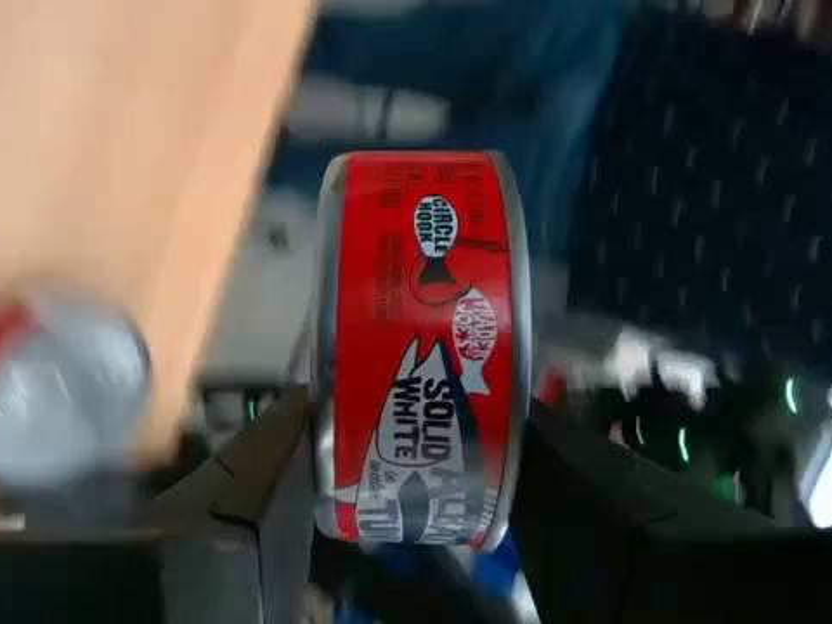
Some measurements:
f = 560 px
| max dimension of the red-labelled tuna can near (423,347) (cm) | 6.8 |
| the red-labelled tuna can near (423,347) breadth (cm) | 3.3 |
